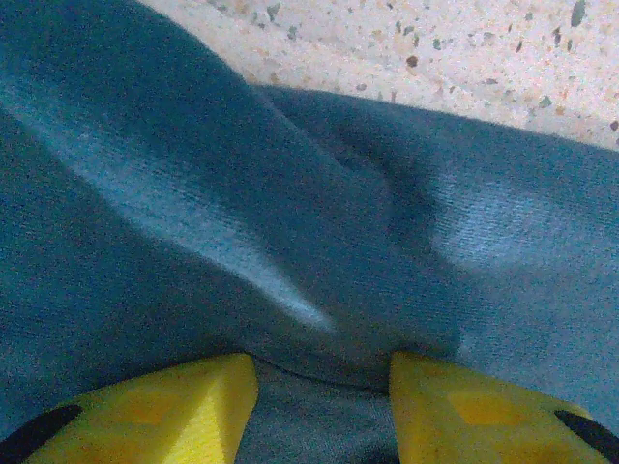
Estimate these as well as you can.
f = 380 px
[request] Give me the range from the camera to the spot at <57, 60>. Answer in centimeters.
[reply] 6.3
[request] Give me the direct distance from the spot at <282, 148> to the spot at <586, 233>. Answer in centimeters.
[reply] 7.9
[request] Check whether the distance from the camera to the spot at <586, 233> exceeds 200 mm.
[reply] No.
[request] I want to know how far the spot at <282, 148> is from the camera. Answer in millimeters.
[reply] 76
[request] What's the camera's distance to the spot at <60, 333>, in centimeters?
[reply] 8.0
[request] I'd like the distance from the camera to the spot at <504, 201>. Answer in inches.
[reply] 3.4
